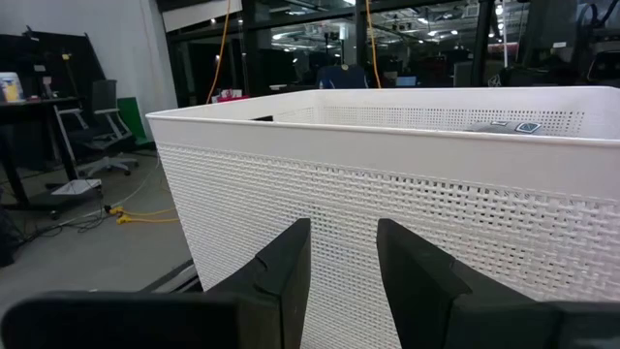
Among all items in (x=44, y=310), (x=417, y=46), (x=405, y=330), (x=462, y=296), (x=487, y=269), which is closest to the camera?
(x=44, y=310)

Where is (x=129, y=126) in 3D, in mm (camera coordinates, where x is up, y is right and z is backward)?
(592, -2120, -3599)

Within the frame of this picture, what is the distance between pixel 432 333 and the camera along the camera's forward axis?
0.220ft

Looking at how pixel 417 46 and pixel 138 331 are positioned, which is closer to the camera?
pixel 138 331

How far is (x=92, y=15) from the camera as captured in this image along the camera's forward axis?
3.261m

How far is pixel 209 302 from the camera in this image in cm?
3.6

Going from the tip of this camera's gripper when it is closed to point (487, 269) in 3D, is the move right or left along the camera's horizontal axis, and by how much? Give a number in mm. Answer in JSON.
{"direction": "right", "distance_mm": 61}

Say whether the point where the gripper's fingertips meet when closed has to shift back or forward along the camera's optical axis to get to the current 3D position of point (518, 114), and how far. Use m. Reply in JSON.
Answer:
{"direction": "forward", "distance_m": 0.185}

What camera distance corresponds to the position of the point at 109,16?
330.4cm

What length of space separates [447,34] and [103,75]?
3580 millimetres

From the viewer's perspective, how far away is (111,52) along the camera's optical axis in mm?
3410

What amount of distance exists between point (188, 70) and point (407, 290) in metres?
3.958

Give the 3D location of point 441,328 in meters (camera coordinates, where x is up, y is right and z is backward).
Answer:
(-0.031, 0.026, -0.063)

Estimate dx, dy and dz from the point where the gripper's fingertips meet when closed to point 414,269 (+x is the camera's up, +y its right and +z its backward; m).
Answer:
(-0.003, 0.014, 0.034)

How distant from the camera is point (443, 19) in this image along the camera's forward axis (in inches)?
103.83

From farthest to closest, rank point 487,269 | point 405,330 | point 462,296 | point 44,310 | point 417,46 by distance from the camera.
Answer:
point 417,46, point 487,269, point 405,330, point 462,296, point 44,310

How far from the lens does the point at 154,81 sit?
355.7cm

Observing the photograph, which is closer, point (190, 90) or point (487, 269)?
point (487, 269)

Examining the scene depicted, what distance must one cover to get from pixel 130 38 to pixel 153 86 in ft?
1.779

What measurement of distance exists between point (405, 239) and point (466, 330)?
0.109 ft

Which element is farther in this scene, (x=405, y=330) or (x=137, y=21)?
(x=137, y=21)

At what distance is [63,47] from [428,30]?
353.1cm

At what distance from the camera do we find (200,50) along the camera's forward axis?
343.1 centimetres

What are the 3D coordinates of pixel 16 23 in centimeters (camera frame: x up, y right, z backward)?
(146.1, -280.8, -295.9)

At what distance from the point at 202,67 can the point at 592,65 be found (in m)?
3.606

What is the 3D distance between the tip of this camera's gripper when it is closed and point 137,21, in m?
4.139

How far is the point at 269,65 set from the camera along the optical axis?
9.775 ft
